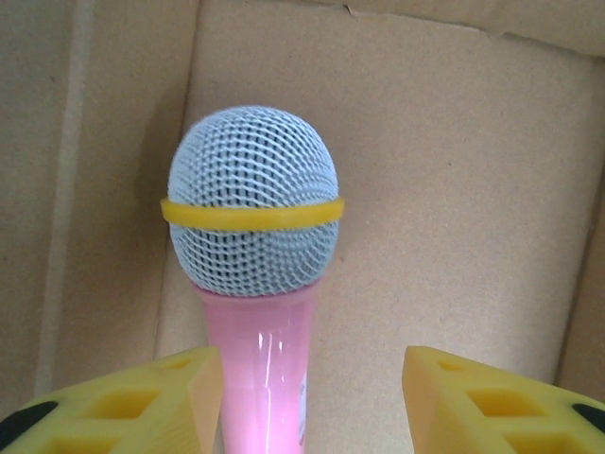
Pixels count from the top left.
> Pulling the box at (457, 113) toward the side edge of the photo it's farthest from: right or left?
Left.
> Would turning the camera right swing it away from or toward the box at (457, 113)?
Toward.
